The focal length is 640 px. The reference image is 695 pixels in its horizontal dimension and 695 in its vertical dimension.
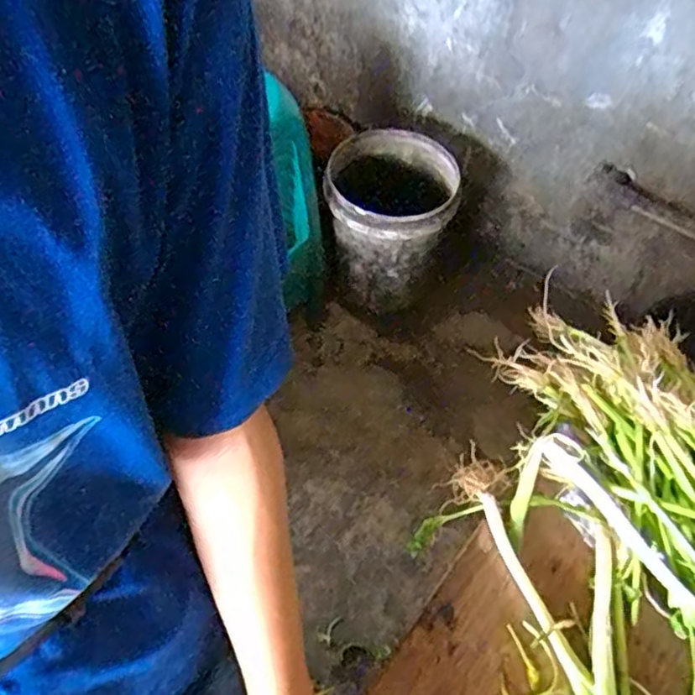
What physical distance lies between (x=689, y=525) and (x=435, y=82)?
118.5 centimetres

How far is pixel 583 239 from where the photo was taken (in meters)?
1.521

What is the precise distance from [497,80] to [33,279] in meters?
1.344

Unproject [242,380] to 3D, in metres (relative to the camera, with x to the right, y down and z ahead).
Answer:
(-0.055, 0.017, 0.334)

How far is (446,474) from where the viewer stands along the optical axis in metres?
1.420

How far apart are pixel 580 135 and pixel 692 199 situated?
255 mm

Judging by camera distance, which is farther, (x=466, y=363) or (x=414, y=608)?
(x=466, y=363)

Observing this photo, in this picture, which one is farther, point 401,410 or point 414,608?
point 401,410

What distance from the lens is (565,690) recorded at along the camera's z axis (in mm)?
499

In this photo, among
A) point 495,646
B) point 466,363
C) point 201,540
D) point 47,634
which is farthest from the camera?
point 466,363

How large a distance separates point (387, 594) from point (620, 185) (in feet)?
3.166

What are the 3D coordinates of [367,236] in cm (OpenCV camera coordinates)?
(4.2, -23.8, 136.5)

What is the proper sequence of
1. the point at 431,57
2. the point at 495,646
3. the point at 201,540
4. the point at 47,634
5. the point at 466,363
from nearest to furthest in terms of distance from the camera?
the point at 47,634 → the point at 201,540 → the point at 495,646 → the point at 431,57 → the point at 466,363

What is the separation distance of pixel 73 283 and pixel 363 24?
57.17 inches

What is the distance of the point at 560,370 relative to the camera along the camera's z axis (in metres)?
0.634

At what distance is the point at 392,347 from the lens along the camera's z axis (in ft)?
5.249

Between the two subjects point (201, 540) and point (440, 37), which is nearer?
point (201, 540)

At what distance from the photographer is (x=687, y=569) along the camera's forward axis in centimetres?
52.9

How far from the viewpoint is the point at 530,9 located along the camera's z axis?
1.189m

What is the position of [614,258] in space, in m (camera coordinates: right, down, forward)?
(0.620, -0.206, 1.481)

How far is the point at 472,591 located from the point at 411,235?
92.7cm

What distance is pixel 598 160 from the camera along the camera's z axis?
4.361 ft

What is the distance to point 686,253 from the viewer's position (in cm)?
133.7
